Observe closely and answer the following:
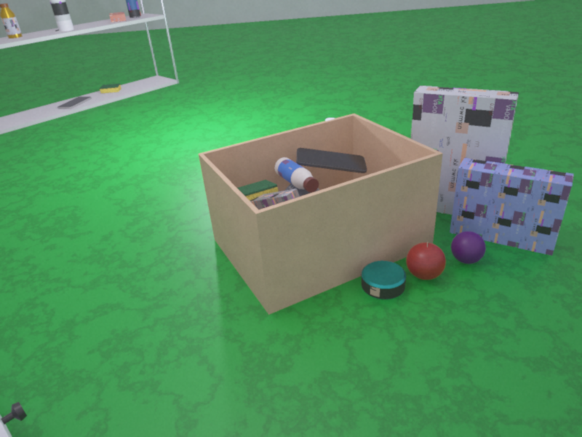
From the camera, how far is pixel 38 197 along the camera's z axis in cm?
134.2

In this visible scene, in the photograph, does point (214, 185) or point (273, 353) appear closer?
point (273, 353)

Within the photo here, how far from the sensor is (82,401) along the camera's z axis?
2.356 ft

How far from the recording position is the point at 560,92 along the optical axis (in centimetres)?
181.3

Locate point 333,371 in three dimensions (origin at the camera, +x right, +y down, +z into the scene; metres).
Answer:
(0.068, 0.245, 0.735)

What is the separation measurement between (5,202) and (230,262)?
0.786 meters

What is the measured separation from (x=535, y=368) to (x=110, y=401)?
0.665 m

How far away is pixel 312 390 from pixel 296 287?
20.7 cm

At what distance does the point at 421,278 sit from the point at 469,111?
14.71 inches

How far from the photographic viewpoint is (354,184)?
2.675ft

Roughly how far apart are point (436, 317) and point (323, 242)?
0.792ft

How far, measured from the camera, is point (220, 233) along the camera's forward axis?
3.329 feet

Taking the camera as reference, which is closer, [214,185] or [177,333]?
[177,333]

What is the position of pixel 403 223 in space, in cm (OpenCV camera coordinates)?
(22.7, 1.0, 92.4)

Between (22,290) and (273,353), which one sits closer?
(273,353)

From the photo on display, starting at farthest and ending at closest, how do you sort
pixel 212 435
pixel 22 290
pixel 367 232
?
pixel 22 290, pixel 367 232, pixel 212 435

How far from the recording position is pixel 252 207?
0.761 meters

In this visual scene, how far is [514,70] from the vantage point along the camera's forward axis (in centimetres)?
213.1

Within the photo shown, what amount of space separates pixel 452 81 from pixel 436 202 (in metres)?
1.310

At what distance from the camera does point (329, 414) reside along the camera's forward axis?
668mm

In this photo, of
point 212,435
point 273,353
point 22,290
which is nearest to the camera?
point 212,435

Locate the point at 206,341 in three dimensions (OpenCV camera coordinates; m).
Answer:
(-0.150, 0.218, 0.808)

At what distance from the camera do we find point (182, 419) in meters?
0.678
